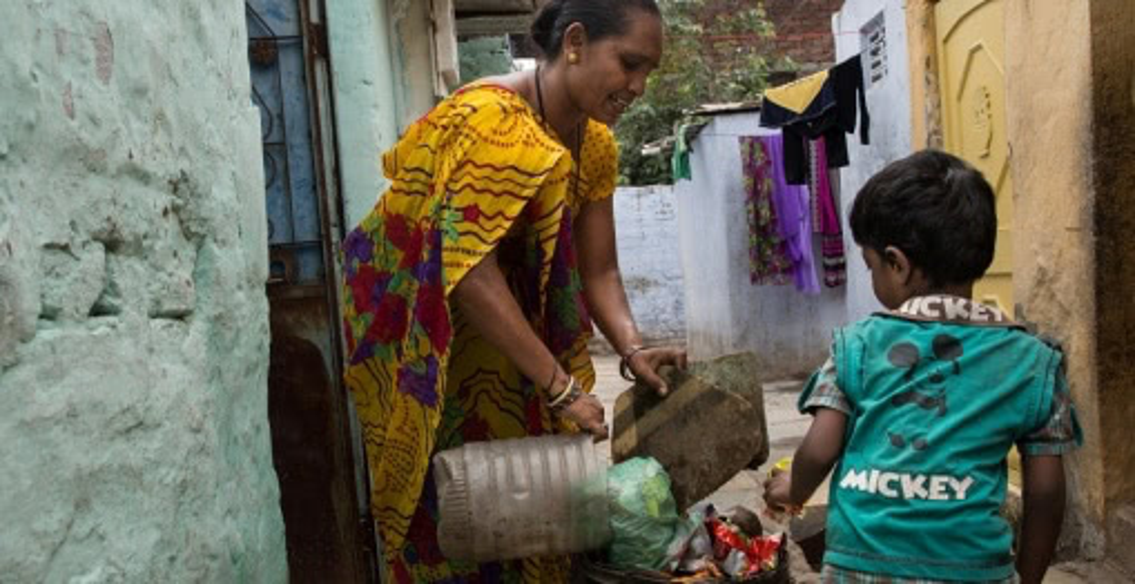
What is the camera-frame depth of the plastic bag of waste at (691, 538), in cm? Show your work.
Edges: (698, 502), (695, 573)
Physical span across the line of sight: about 13.8 cm
Span in the image = sqrt((698 - 695)^2 + (573 - 502)^2) = 71 px
Focal length: about 1030 px
Depth = focal length * physical span / span in the image = 1030 * 13.8 / 71 = 200.2 cm
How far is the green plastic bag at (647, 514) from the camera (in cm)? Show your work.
Edges: (644, 456), (643, 569)
Physical span across the line of sight: about 21.2 cm
Span in the image = sqrt((644 - 643)^2 + (569 - 456)^2) = 113 px
Depth = focal length * physical span / span in the image = 1030 * 21.2 / 113 = 193.2 cm
